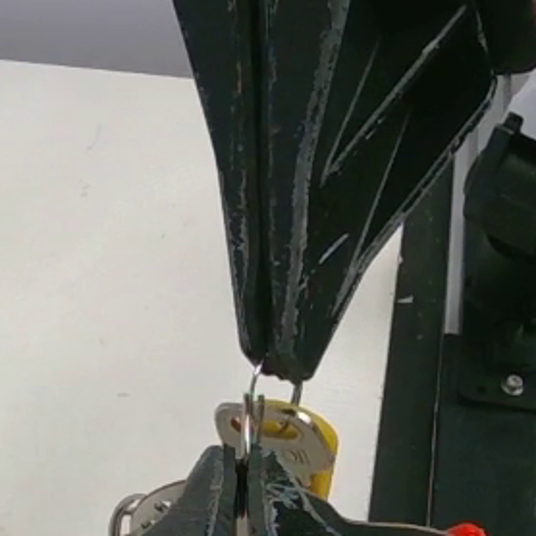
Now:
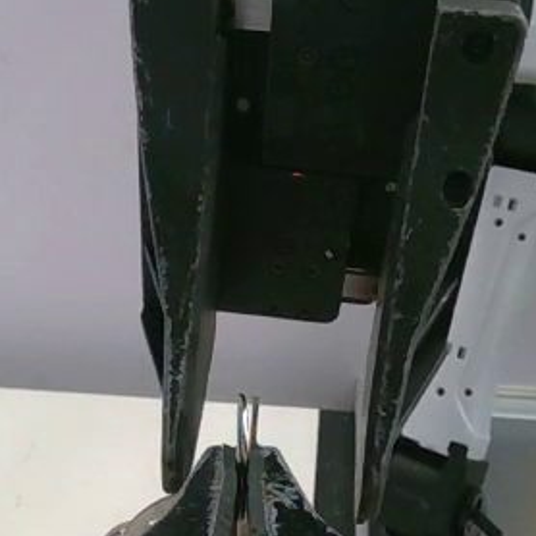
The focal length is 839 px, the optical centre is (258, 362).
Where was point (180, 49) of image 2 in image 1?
moved
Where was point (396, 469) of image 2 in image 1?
[509, 174]
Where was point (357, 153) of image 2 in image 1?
moved
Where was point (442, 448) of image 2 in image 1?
out of view
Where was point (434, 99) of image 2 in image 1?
moved
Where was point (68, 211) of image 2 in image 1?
out of view
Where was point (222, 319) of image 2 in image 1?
out of view
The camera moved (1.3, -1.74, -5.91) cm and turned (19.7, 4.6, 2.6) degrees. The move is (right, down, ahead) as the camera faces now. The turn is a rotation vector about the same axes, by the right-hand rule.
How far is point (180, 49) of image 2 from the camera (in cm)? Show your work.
In image 1: it moved, so can't triangulate
Depth: about 20.2 cm
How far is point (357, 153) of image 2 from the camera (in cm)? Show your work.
In image 1: it moved, so can't triangulate
Depth: about 22.4 cm
